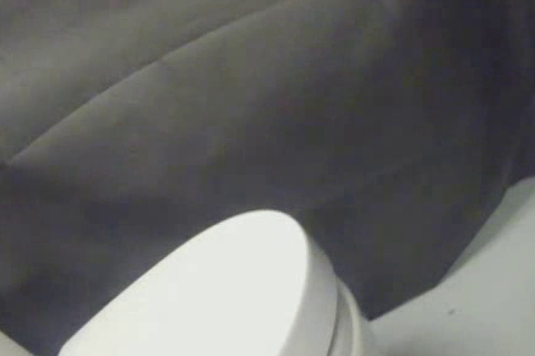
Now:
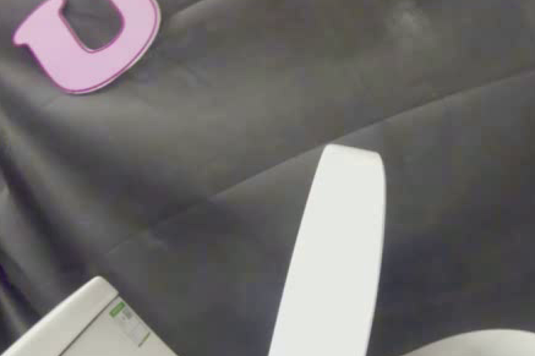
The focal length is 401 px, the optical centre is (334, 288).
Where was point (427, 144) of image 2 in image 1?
[205, 77]
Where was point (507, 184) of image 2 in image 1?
[294, 106]
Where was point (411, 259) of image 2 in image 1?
[201, 197]
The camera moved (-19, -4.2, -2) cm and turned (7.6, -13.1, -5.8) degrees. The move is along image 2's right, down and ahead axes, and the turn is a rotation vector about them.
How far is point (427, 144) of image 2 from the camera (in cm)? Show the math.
Same point in image 1: (205, 77)
Lens distortion: too large to triangulate
Estimated depth ≈ 58.6 cm
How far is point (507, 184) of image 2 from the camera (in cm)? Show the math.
Same point in image 1: (294, 106)
Lens distortion: too large to triangulate
Estimated depth ≈ 60.8 cm
